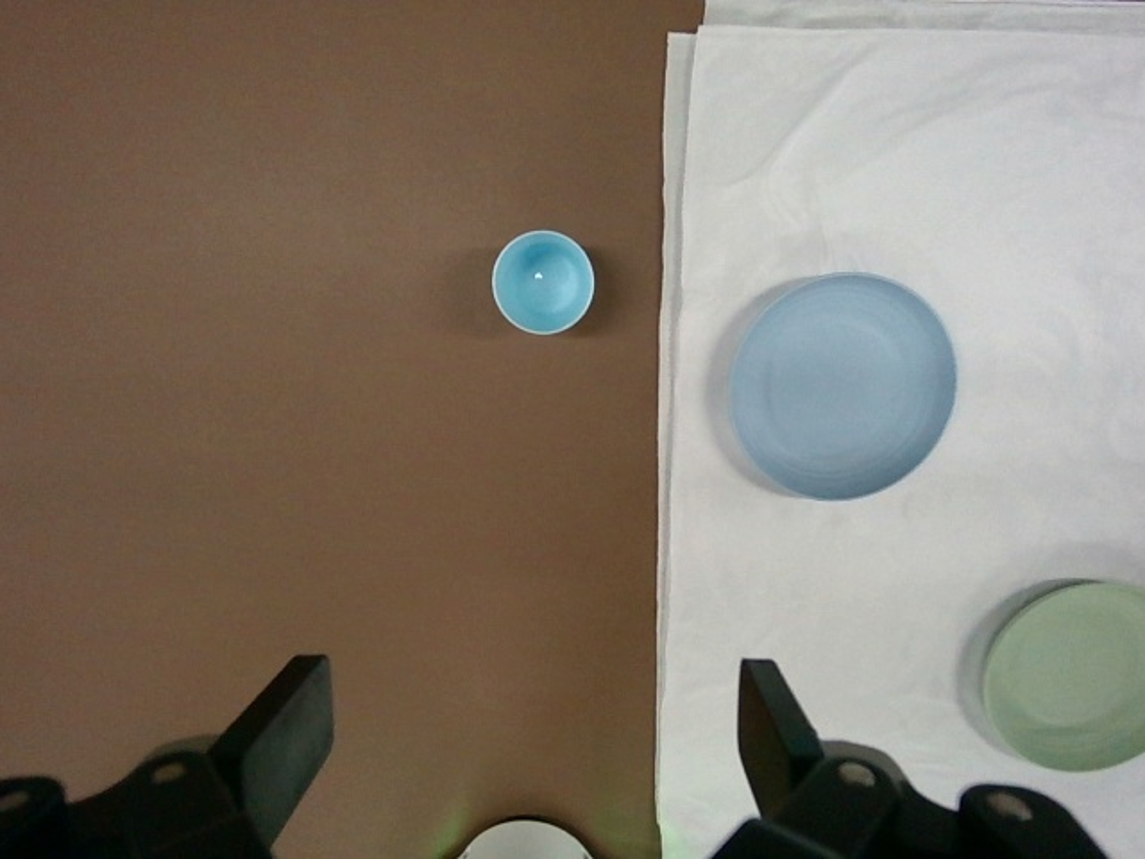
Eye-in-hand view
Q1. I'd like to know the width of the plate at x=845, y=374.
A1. The plate at x=845, y=374 has a width of 19 cm.

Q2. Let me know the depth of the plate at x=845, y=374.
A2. Along the camera's viewing axis, the plate at x=845, y=374 is 61 cm out.

